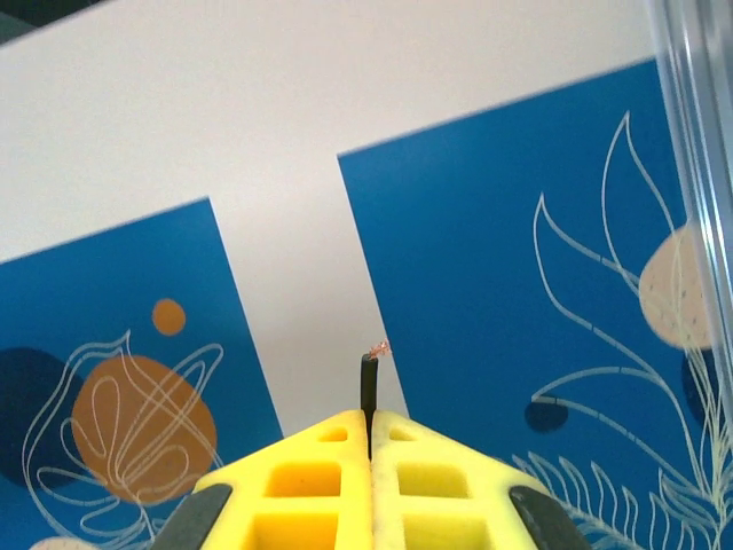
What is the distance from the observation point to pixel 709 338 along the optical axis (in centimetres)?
35.7

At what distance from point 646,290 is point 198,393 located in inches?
16.14

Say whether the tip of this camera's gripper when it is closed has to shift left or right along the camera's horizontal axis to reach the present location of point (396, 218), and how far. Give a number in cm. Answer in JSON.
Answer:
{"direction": "right", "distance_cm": 2.6}

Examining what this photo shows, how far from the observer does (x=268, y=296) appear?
16.15 inches

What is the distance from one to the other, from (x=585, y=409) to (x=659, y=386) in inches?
2.39

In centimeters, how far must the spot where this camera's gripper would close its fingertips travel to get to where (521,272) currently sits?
30.9

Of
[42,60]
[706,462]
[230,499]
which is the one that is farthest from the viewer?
[42,60]

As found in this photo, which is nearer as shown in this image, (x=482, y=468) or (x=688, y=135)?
(x=482, y=468)

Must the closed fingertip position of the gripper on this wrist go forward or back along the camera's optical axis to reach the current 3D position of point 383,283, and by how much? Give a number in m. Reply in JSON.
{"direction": "forward", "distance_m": 0.298}

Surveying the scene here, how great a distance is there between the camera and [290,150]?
15.22 inches

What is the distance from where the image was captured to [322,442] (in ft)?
0.25

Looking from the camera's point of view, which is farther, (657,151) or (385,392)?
(385,392)

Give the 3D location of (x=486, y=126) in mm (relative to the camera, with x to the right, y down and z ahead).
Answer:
(97, -119, 359)

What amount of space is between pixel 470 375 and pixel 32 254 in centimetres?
43.8

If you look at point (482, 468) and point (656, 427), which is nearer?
point (482, 468)

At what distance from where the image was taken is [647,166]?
13.56 inches

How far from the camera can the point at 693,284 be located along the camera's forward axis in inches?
13.90

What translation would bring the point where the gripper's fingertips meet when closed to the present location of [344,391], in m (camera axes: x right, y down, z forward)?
(-0.020, 0.073, 0.319)

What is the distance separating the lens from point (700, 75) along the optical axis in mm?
310

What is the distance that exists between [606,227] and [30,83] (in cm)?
52.6

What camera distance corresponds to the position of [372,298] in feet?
1.30

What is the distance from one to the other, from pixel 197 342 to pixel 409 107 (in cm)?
28.8

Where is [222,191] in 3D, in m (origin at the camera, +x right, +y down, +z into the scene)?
(-0.127, -0.074, 0.402)

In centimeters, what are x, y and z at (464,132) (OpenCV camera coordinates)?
(8.1, -11.5, 36.2)

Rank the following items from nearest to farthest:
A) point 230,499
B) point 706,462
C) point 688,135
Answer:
point 230,499, point 688,135, point 706,462

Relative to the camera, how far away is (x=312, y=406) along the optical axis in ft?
1.38

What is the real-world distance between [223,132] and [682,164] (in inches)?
14.58
